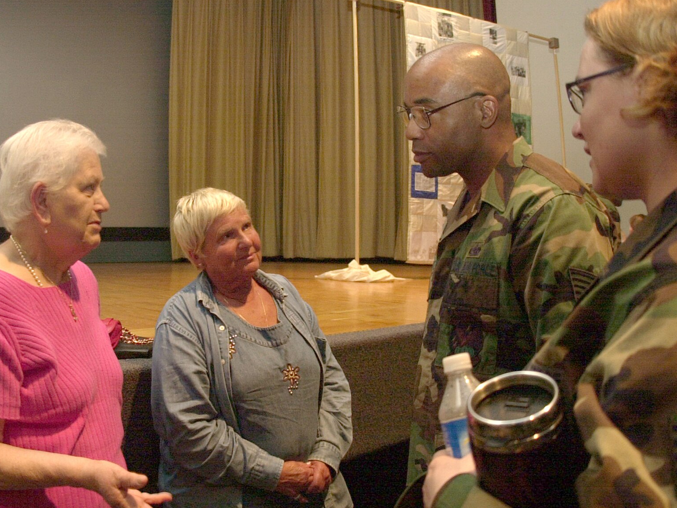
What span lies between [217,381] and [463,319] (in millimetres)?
706

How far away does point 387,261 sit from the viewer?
767 cm

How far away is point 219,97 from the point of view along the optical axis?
7.11 meters

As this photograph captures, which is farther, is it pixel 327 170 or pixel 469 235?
pixel 327 170

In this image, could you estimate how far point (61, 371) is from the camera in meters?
1.42

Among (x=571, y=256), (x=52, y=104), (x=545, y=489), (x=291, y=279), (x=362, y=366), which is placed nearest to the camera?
(x=545, y=489)

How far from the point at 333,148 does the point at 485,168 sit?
5.76 meters

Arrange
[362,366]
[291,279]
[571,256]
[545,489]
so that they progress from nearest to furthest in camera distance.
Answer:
[545,489], [571,256], [362,366], [291,279]

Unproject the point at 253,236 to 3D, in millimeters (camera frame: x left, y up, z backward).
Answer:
(242, 49, -2112)

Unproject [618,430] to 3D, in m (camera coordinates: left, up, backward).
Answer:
(-0.24, -0.15, -0.62)

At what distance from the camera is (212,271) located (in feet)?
6.71

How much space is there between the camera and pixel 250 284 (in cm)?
212

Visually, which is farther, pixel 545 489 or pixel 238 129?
pixel 238 129

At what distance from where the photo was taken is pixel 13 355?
4.34 feet

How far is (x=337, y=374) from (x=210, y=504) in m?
0.51

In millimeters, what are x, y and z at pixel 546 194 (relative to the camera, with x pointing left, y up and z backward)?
(-414, 119, -1462)

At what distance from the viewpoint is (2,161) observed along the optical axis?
1.55m

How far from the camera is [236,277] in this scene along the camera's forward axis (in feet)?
6.70

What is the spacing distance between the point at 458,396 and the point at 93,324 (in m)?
1.07

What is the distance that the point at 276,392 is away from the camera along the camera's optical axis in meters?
1.92

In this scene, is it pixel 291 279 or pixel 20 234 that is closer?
pixel 20 234

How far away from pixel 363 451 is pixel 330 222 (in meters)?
4.82

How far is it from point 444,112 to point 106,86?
5892mm
